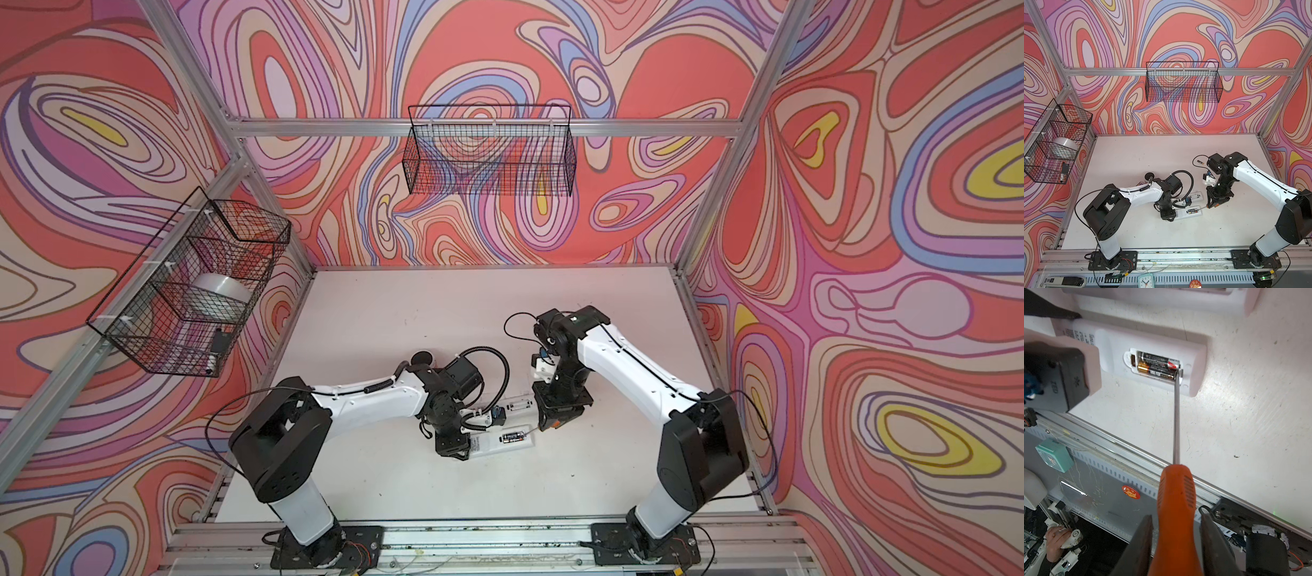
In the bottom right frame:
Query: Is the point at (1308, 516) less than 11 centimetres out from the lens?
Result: Nope.
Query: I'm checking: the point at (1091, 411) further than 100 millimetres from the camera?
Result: Yep.
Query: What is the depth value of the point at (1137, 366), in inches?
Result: 6.9
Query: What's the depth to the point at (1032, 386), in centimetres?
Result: 8.7
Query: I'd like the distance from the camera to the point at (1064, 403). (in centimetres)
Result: 9.5
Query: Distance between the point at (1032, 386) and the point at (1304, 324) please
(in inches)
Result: 7.4
